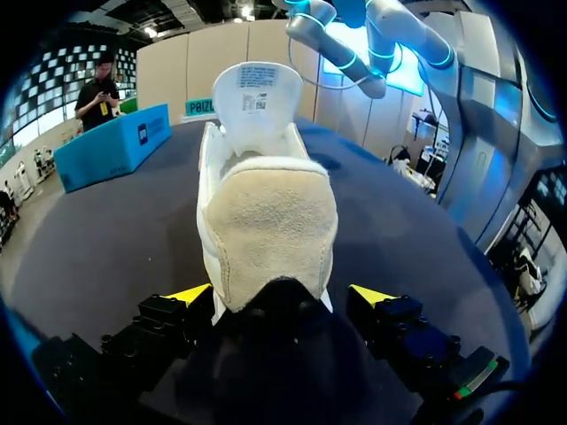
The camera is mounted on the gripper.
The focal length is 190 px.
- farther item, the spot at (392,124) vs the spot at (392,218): the spot at (392,124)
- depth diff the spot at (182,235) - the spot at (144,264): 1.6 in
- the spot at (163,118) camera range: 19.7 in
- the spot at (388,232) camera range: 8.6 in
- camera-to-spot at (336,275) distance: 6.6 in
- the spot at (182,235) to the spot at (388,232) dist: 10.1 in
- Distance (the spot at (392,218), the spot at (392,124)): 103.5 in
